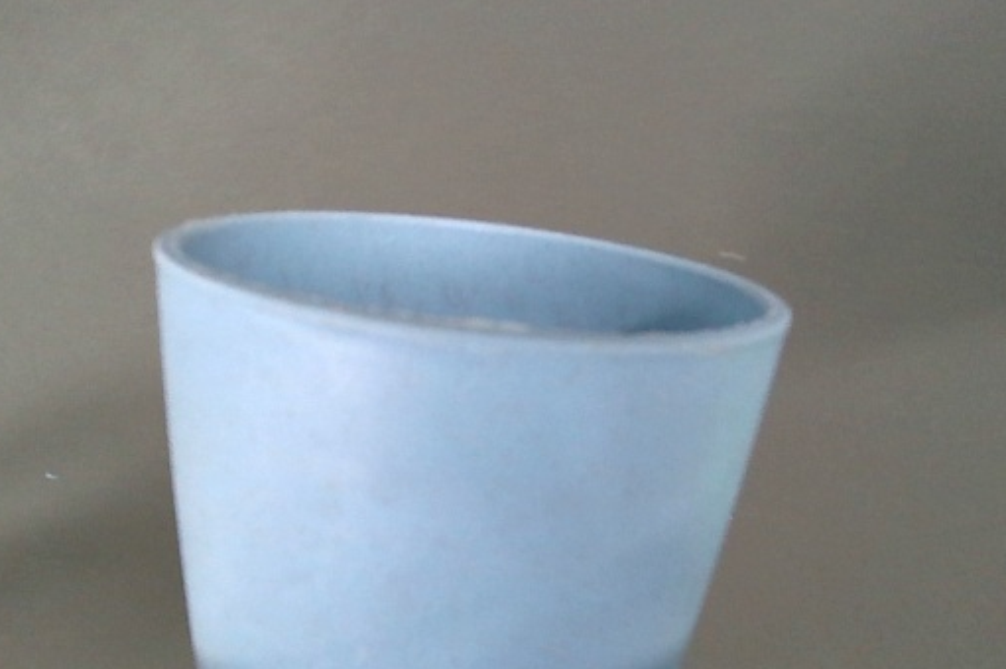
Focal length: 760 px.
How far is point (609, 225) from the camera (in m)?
0.368
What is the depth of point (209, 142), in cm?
37.1
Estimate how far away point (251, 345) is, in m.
0.078
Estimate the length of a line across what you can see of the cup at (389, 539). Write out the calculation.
Actual size ≈ 7.2 cm
Opposite edges: (180, 539), (721, 539)
Size in pixels = 721 - 180 = 541 px
